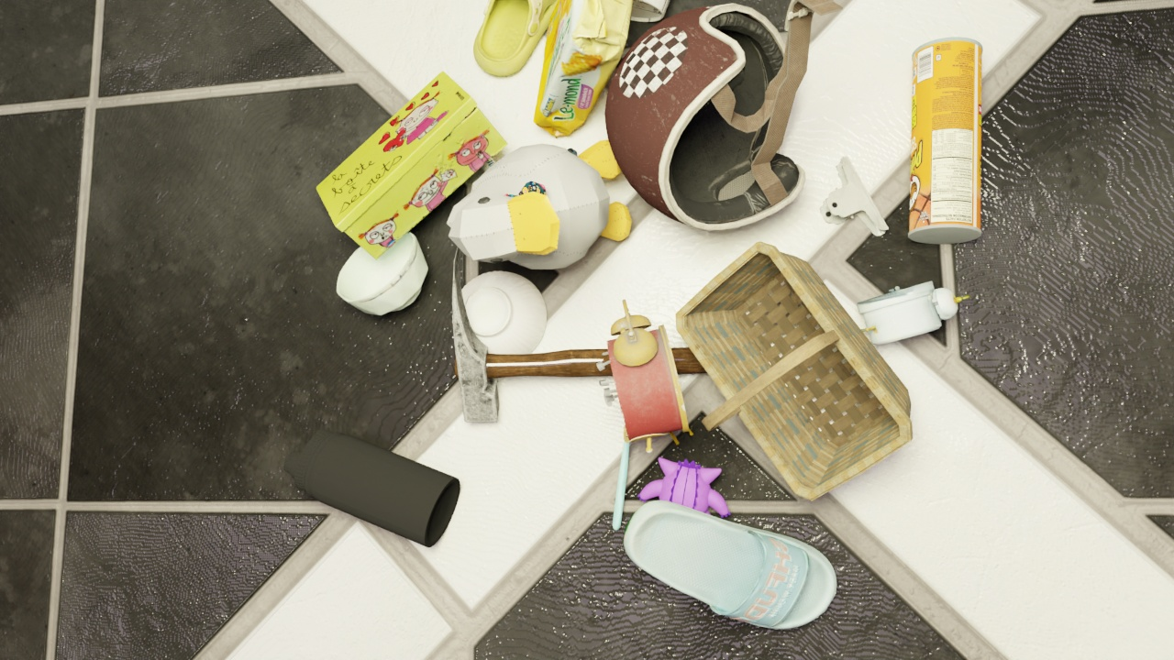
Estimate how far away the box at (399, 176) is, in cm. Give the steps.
Edges: (335, 228), (475, 102)
Actual size across the view ~ 22.9 cm
Size in pixels = sqrt((475 - 335)**2 + (228 - 102)**2) = 188 px
Focal length ~ 840 px
Depth = focal length * actual size / size in pixels = 840 * 22.9 / 188 = 102.3 cm
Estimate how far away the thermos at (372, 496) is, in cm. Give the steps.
Edges: (293, 454), (450, 520)
Actual size across the view ~ 20.4 cm
Size in pixels = sqrt((450 - 293)**2 + (520 - 454)**2) = 170 px
Depth = focal length * actual size / size in pixels = 840 * 20.4 / 170 = 100.8 cm
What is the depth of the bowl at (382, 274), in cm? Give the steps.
Edges: (336, 291), (427, 264)
Actual size across the view ~ 11.8 cm
Size in pixels = sqrt((427 - 336)**2 + (291 - 264)**2) = 95 px
Depth = focal length * actual size / size in pixels = 840 * 11.8 / 95 = 104.3 cm
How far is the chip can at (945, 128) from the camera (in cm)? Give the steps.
Edges: (947, 38), (945, 243)
Actual size across the view ~ 23.0 cm
Size in pixels = sqrt((947 - 945)**2 + (243 - 38)**2) = 205 px
Depth = focal length * actual size / size in pixels = 840 * 23.0 / 205 = 94.2 cm
